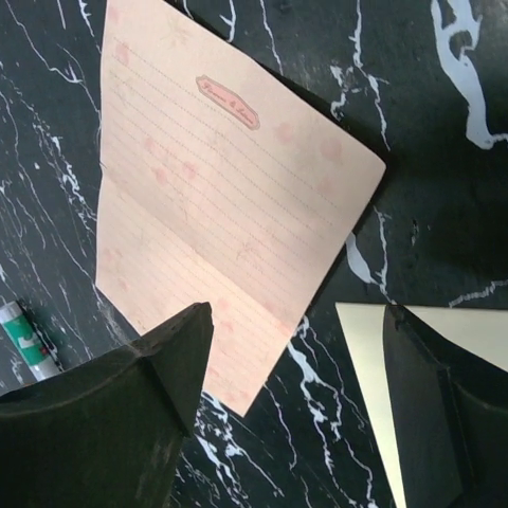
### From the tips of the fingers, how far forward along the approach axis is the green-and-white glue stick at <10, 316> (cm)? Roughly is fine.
about 14 cm

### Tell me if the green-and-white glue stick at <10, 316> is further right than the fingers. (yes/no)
no

